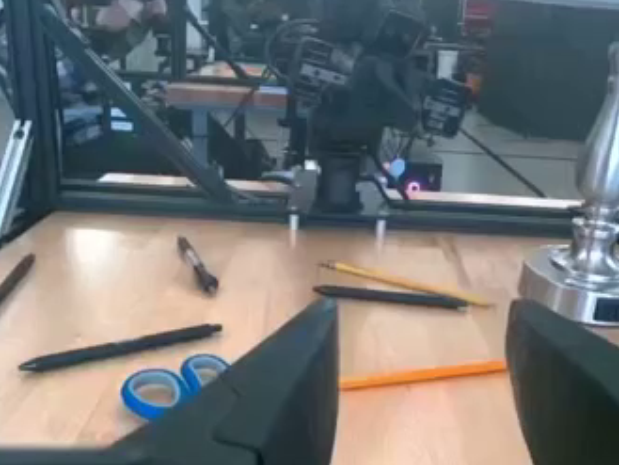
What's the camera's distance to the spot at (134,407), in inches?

15.4 inches

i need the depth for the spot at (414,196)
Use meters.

0.834 meters

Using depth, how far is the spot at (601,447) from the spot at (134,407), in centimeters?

36.0 centimeters

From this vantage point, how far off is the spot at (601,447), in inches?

2.8 inches

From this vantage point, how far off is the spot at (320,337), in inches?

3.5 inches

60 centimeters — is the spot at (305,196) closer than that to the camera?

No

